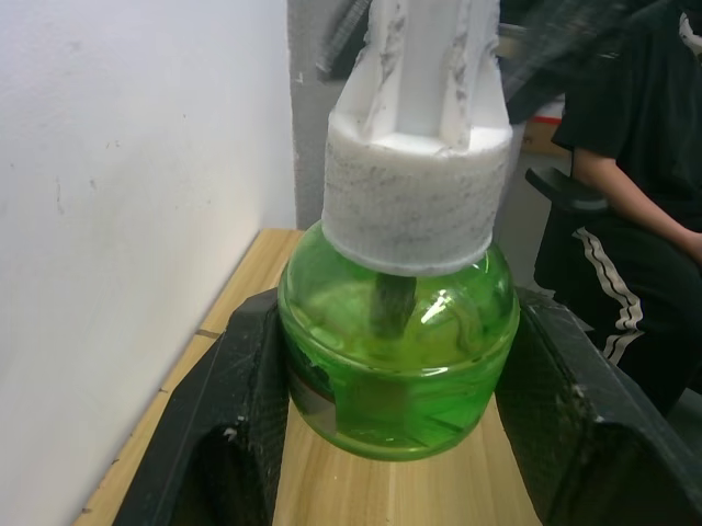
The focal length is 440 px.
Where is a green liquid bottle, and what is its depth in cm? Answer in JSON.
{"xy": [396, 358], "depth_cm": 6.5}
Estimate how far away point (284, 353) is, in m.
0.075
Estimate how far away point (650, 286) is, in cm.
78.9
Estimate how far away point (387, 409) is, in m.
0.070
